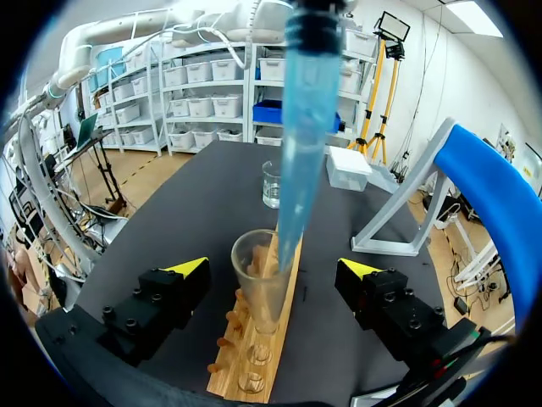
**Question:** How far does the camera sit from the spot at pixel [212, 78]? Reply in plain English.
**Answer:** Roughly 1.61 m from the viewpoint.

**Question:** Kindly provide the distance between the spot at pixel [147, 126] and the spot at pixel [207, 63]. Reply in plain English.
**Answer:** Looks like 1.67 m.

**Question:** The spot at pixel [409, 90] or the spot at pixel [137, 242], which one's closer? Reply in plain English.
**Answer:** That's the spot at pixel [137, 242].

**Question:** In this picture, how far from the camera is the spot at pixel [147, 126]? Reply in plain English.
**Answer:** Roughly 2.26 m.

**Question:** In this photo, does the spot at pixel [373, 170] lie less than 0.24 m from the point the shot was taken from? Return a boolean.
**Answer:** False

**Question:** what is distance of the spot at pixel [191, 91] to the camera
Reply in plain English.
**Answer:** About 2.00 m from the camera.

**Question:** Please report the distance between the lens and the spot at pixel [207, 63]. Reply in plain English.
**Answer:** The depth is 1.40 m.

